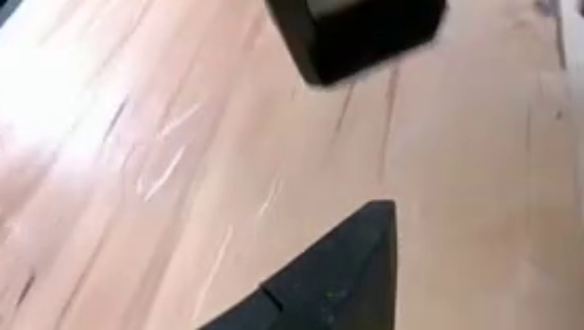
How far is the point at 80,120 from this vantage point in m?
0.201

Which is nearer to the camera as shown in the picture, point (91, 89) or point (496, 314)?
point (496, 314)

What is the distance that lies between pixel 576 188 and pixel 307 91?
76 mm

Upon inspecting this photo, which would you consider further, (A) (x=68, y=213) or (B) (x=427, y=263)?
(A) (x=68, y=213)

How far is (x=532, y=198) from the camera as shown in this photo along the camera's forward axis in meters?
0.138

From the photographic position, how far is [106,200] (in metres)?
0.176

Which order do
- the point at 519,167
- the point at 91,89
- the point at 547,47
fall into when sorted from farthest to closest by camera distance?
1. the point at 91,89
2. the point at 547,47
3. the point at 519,167

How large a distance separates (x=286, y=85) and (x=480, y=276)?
8.1 cm

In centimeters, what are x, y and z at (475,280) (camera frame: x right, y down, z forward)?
(3.6, 2.3, 13.0)

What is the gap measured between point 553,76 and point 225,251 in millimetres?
89

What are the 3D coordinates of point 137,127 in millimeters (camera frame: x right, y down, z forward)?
(-39, -10, 193)

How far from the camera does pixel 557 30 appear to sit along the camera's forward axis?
17.3 cm

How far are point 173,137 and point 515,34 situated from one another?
0.094 metres

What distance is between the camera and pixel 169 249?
15.9 centimetres

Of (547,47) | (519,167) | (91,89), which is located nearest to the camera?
(519,167)

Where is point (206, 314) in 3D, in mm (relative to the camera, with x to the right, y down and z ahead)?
(-16, 30, 144)

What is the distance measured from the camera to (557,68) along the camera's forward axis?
0.163m

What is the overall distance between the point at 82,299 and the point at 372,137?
72mm

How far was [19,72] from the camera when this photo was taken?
22.7 centimetres

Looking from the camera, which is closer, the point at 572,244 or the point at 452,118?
the point at 572,244

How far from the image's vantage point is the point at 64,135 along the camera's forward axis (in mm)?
199

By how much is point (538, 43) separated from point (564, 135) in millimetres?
35

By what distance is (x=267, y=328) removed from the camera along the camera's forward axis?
0.069 m
